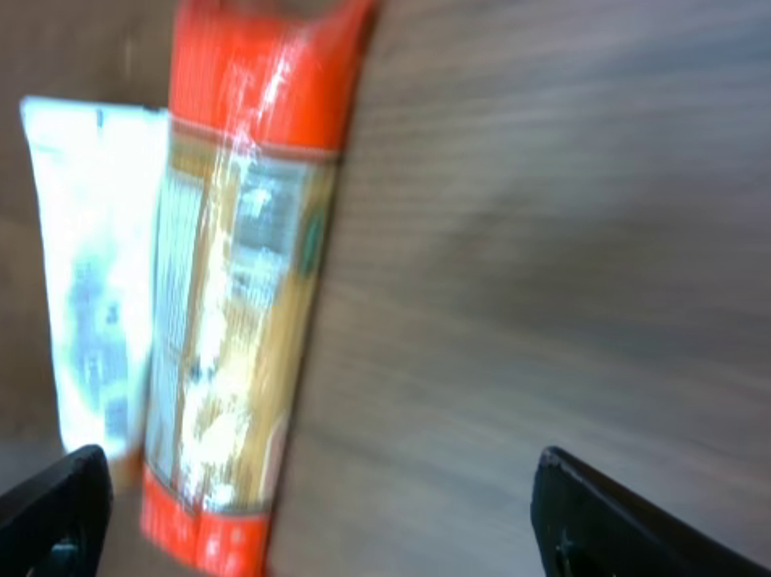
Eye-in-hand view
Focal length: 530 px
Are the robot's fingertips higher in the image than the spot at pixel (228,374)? No
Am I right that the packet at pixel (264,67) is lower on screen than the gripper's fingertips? No
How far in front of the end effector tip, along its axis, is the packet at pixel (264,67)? 13.8 centimeters
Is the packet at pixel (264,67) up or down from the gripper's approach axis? Up
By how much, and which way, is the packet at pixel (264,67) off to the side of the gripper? Left: 2.1 centimeters
